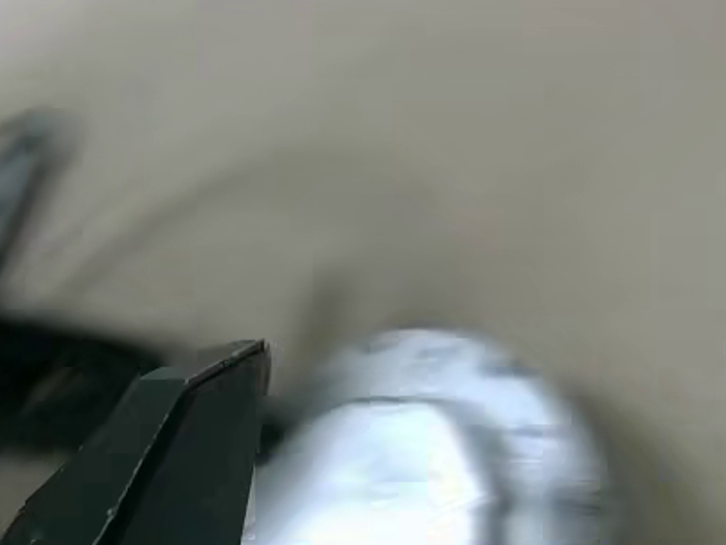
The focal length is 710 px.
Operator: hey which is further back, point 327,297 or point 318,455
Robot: point 327,297
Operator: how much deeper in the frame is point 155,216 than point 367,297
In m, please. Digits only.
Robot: 0.064
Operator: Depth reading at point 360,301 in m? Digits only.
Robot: 0.215
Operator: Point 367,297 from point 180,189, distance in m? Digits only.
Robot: 0.104
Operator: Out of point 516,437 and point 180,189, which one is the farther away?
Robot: point 180,189
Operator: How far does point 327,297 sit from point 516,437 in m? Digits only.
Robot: 0.091
